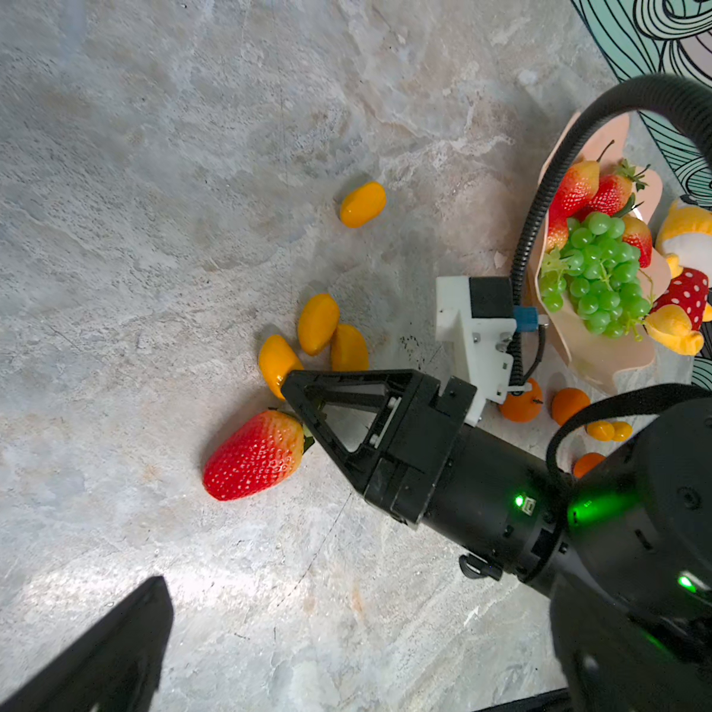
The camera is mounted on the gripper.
If this photo were cut into a left photo and a right photo, which one, right or left, would the yellow plush toy mostly fit into?
right
If a torch held at the camera lights two identical objects, which ends up lit more strongly, the strawberry at <258, 455> or the yellow plush toy?
the strawberry
Does the left side of the frame lie nearer to the yellow plush toy than the right side does?
no
If the robot shifts sideways to the camera's left, does it go away from or toward the fruit bowl at <598, 357>?
away from
If a sensor reports each object's distance from the lens in meters, which reading would be lower, the yellow plush toy or the strawberry at <258, 455>?
the strawberry
